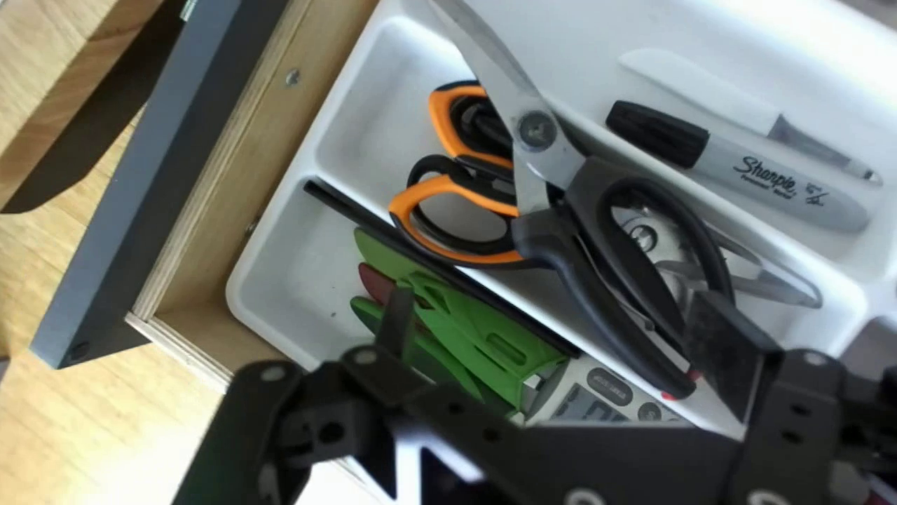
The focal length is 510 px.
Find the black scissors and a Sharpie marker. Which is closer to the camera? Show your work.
Black scissors: pixel (568, 236), depth ≈ 22.7 cm
Sharpie marker: pixel (677, 141), depth ≈ 26.8 cm
Compare the depths: 22.7 < 26.8
Answer: black scissors
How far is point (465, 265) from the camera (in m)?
0.266
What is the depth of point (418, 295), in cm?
30.5
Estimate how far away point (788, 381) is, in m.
0.104
